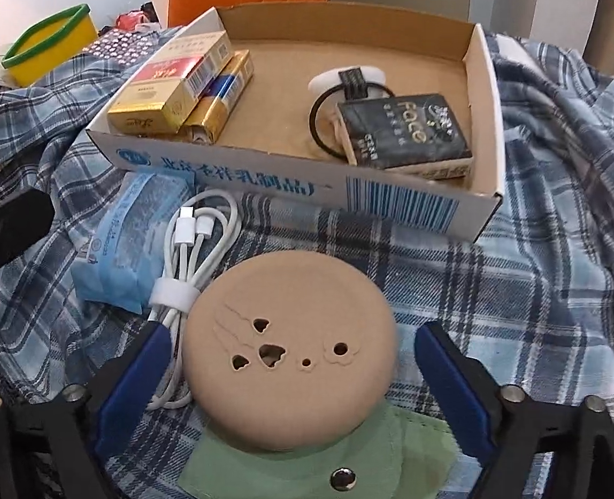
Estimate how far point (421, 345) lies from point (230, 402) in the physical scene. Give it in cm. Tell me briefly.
The distance of point (230, 402) from point (421, 345) is about 6.8cm.
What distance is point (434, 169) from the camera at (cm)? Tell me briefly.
Looking through the camera, point (434, 169) is about 15.3cm away.
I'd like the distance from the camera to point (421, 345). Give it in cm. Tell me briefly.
From where the picture was taken, point (421, 345) is about 10.8cm away.
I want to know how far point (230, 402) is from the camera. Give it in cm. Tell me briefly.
Point (230, 402) lies at roughly 9.9cm from the camera.
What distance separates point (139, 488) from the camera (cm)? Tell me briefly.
The z-distance from the camera to point (139, 488) is 9.4cm.
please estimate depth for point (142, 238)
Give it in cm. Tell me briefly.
Point (142, 238) sits 13.6cm from the camera.
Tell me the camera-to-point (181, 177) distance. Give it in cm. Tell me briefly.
From where the picture was taken, point (181, 177) is about 16.5cm away.
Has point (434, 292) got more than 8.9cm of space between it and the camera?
Yes.
